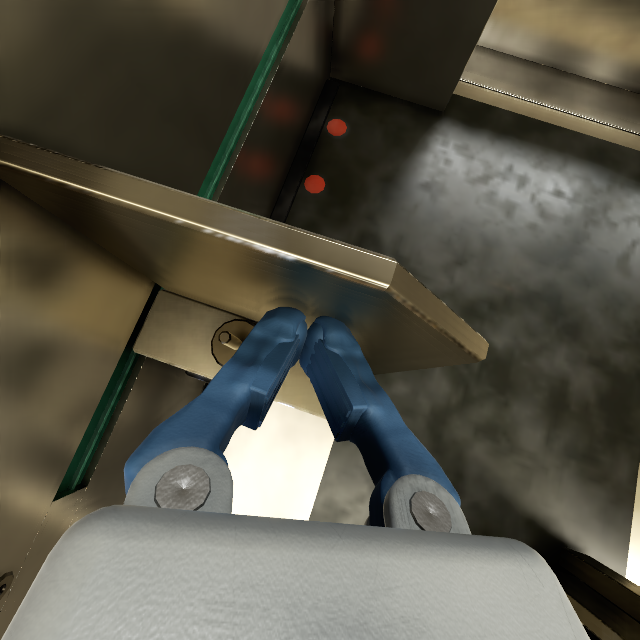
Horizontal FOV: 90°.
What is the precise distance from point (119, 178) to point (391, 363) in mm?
138

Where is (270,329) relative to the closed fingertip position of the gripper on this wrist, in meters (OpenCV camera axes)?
(-0.010, -0.002, -0.019)

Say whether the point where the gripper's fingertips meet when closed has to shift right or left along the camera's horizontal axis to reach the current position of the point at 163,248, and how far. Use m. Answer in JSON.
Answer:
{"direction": "left", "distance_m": 0.042}

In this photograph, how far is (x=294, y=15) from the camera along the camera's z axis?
258mm

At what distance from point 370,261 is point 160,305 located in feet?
0.496

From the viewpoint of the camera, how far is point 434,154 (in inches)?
14.85

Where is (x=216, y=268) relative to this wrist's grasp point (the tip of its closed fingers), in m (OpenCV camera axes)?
(-0.026, -0.022, -0.021)

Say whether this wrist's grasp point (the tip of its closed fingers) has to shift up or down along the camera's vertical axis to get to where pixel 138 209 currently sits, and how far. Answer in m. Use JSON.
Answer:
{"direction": "up", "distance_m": 0.032}

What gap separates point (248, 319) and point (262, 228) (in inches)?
4.56

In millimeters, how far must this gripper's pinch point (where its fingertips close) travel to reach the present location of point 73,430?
130

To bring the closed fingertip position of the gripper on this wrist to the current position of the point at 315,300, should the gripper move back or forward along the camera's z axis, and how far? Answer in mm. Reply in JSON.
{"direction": "back", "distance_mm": 24}

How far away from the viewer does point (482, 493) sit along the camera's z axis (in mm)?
304

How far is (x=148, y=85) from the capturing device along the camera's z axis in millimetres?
133

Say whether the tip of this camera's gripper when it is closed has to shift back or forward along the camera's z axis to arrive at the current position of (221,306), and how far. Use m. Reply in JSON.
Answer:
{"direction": "forward", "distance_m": 0.054}

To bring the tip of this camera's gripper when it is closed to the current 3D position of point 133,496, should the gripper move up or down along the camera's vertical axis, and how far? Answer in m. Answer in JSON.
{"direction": "down", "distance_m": 0.025}

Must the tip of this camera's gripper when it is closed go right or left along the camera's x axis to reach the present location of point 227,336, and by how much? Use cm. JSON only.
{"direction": "left", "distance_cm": 3.5}

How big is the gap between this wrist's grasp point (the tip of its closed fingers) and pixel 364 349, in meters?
0.044

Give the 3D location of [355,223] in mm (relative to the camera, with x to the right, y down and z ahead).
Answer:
(39, -107, 356)

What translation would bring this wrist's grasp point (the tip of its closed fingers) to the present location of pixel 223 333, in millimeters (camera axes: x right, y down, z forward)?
(-37, 1, 21)

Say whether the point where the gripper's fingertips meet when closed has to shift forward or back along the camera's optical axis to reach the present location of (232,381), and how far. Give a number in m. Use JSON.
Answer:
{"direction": "back", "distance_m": 0.040}
